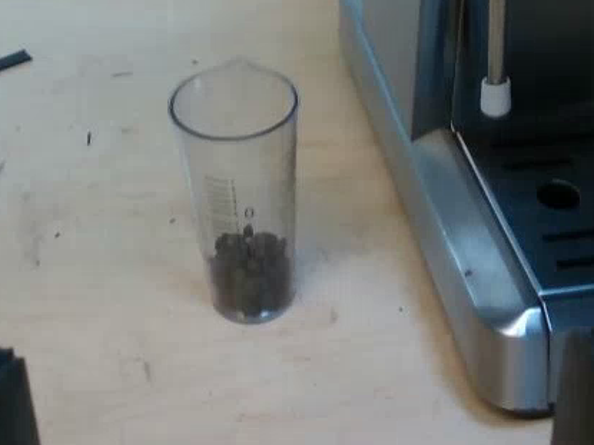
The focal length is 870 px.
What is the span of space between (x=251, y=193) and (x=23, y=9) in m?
0.377

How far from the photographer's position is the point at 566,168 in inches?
15.69

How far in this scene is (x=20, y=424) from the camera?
0.113 meters

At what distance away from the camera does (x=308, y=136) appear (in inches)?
20.28

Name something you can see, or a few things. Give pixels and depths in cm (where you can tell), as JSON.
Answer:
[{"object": "clear measuring glass", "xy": [235, 193]}, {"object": "small black strip", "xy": [6, 62], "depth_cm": 58.7}, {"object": "espresso machine", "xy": [474, 275], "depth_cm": 35.6}]

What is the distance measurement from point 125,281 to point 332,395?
124 millimetres

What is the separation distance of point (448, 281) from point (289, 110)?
0.101 m

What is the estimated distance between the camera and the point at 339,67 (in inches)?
22.41

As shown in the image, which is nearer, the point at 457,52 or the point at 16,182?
the point at 457,52

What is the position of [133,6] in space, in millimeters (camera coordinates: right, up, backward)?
(-121, 161, -640)

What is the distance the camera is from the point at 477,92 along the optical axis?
0.408 metres

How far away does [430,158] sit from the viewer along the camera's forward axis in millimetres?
412

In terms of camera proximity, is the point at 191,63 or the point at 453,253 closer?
the point at 453,253

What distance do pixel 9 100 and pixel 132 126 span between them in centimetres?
9.0

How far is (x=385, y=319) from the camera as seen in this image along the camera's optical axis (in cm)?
40.9

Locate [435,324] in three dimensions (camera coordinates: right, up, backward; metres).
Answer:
(0.064, -0.047, -0.405)

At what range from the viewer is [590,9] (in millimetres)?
395
